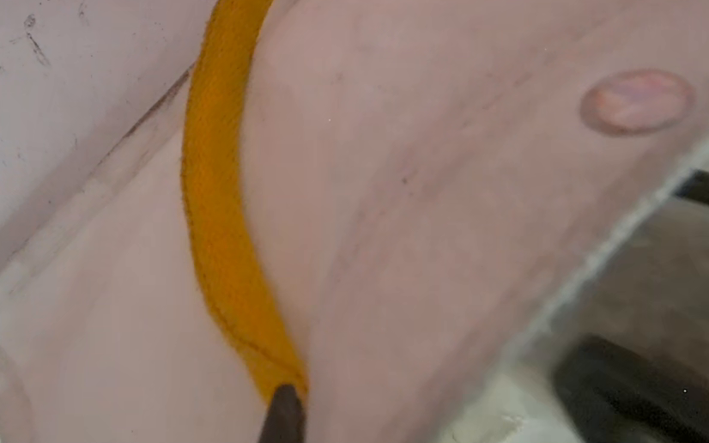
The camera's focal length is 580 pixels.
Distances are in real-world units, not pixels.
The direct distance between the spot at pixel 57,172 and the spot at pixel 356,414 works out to 22.9 centimetres.
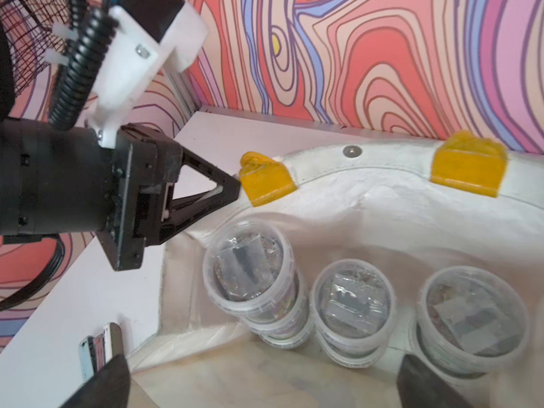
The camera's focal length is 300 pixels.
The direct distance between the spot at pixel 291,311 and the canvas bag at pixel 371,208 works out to 11.1 centimetres.
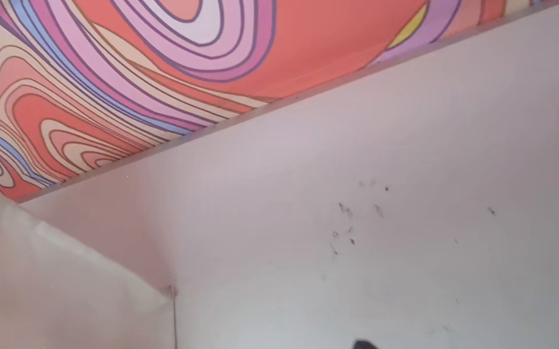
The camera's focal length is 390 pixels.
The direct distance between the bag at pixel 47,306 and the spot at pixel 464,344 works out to 28.7 centimetres.
